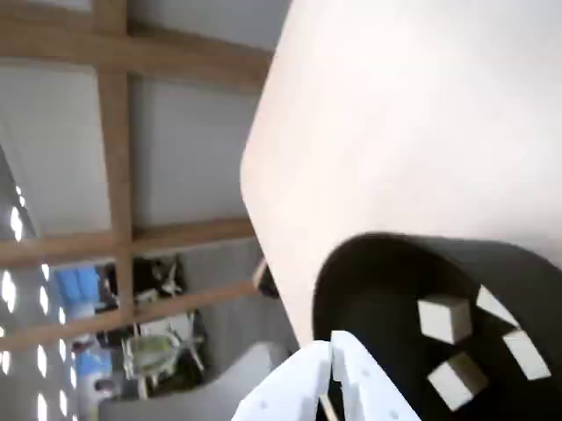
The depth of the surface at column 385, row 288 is 236 millimetres.
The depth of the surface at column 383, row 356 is 238 millimetres.
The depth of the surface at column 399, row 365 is 236 millimetres.
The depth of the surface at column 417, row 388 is 227 millimetres.
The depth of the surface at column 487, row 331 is 203 millimetres.
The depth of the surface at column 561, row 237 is 155 millimetres.
